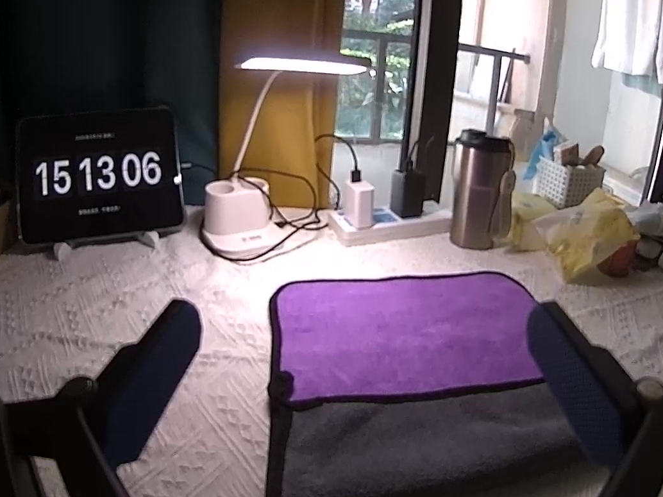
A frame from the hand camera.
Prompt: The folded towel at pixel 401,337 is fixed. To meet it, should the lit desk lamp at pixel 241,228 go farther from the camera or closer to the camera? Reply with one of those two words.
Response: Closer

Prompt: With the gripper camera view in mind, would the steel tumbler at pixel 481,190 be narrower than 1.7 inches?
Response: No

Prompt: Using the wrist camera's axes, express the position of the folded towel at pixel 401,337 relative to the power strip at pixel 382,222 as left/right, up/down and forward/back distances.
Response: Right: 0.3 inches, down: 3.8 inches, back: 8.4 inches

Prompt: If the power strip at pixel 382,222 stays put, which way does the tablet clock at pixel 100,180 go to reach it, right or left?
Response: Right

Prompt: Using the folded towel at pixel 401,337 as the baseline, is the steel tumbler at pixel 481,190 closer to the camera or farther from it?
Response: Farther

Prompt: Using the lit desk lamp at pixel 241,228 as the anchor, say whether the steel tumbler at pixel 481,190 is right or left of it in the image.
Response: Right

Prompt: Vertically in the image, from the folded towel at pixel 401,337 to the tablet clock at pixel 100,180: up or down?
Response: Up

Prompt: Ignoring left and right, is the lit desk lamp at pixel 241,228 up or down from the folded towel at pixel 401,337 in the picture?
Response: Up

